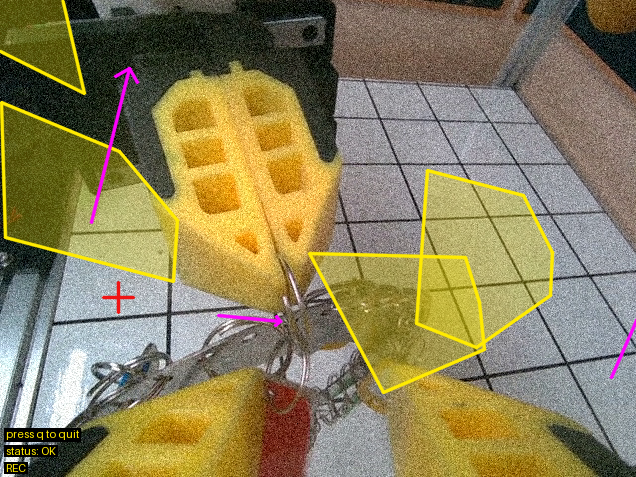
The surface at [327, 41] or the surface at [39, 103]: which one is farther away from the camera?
surface at [327, 41]

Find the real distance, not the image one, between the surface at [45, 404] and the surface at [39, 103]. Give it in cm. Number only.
29.3

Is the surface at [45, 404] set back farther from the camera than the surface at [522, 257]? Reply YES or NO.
NO

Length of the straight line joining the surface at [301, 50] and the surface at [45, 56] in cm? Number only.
8.1

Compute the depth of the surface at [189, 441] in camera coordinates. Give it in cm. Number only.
7.3

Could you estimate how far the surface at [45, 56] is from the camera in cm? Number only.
10.5

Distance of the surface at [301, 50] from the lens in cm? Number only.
14.4

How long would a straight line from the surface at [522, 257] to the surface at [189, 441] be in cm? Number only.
50.4

